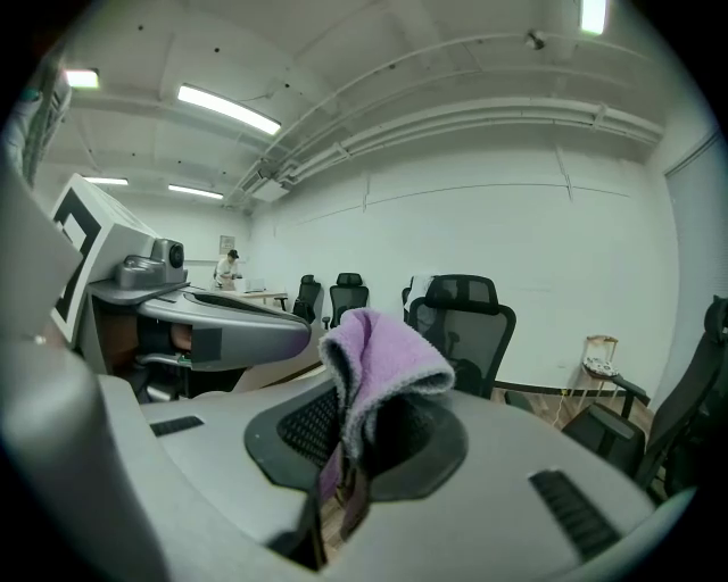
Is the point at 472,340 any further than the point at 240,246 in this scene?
No

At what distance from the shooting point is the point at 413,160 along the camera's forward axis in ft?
6.127

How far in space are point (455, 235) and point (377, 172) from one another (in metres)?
1.432

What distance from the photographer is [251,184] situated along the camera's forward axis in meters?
2.662

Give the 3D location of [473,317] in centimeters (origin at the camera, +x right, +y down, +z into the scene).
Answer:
(52.3, 13.9, 74.3)

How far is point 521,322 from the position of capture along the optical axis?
132.5 centimetres

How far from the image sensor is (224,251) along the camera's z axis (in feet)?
12.935

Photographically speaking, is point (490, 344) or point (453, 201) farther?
point (453, 201)

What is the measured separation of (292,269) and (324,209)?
1310 mm

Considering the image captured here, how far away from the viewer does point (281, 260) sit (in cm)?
343.6

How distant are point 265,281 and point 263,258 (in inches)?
23.27

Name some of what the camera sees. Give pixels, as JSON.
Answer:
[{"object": "cloth", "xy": [381, 358]}]

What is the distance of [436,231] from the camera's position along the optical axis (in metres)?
1.770

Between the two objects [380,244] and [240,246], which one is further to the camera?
[240,246]

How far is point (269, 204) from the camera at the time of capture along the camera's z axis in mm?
3815

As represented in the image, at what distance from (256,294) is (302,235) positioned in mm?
1350

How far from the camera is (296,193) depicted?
3151 mm

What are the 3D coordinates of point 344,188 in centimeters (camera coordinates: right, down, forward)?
(-33.1, -159.0, 248.0)
